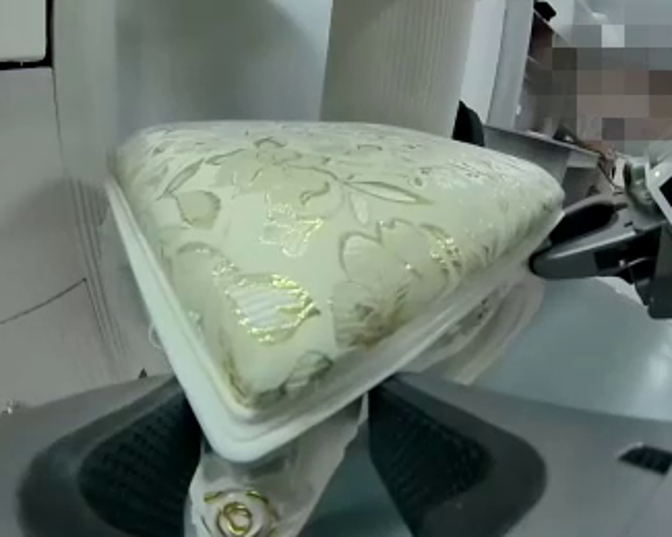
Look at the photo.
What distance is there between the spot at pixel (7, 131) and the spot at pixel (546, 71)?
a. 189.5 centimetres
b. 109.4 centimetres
a

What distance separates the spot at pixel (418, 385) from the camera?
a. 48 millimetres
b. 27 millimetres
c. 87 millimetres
c

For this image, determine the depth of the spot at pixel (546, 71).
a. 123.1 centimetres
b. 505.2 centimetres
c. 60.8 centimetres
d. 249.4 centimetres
a

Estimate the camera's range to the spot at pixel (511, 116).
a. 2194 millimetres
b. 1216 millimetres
b

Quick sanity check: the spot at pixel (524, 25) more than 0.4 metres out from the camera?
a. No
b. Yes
b

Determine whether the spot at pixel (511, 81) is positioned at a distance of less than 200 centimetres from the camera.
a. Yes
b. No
a

